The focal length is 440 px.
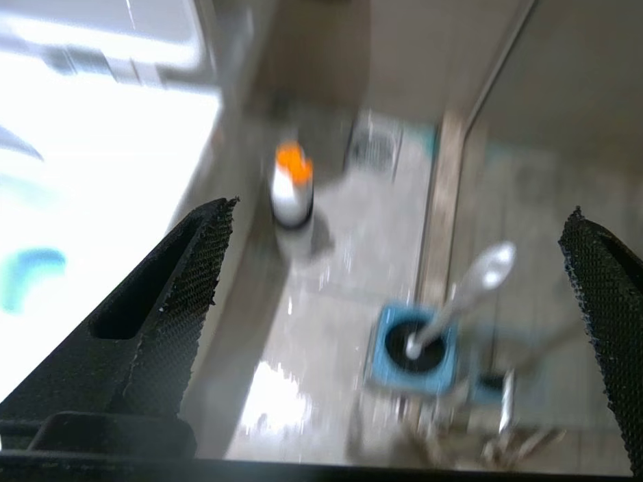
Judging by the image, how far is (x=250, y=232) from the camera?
2.632 ft

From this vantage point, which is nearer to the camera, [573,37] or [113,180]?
[113,180]

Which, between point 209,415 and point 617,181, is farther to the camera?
point 617,181

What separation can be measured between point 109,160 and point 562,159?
76.8 centimetres

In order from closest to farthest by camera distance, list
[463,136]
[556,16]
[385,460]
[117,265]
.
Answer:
[117,265] → [556,16] → [385,460] → [463,136]

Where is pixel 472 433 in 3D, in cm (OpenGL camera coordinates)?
(15.7, -19.9, -44.5)

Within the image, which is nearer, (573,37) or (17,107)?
(17,107)

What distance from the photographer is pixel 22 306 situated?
0.53m

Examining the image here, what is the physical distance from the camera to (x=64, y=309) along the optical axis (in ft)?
1.64

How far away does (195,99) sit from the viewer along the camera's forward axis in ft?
1.30

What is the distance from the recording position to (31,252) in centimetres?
52.3

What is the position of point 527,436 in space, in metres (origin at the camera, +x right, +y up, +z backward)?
(0.162, -0.154, -0.335)

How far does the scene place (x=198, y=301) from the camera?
0.10 meters

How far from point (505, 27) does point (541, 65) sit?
7.9 centimetres

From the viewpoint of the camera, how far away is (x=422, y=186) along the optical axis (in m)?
0.84

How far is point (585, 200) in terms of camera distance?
0.83m

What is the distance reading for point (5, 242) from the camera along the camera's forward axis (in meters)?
0.51

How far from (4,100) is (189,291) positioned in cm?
39.5

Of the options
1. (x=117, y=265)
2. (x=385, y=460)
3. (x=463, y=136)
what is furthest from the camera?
(x=463, y=136)

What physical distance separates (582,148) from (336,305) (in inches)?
20.68

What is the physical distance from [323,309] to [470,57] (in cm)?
46.5

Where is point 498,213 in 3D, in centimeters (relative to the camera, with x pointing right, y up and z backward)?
(32.7, 5.2, -79.7)

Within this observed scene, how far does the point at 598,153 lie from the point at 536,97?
0.20 m
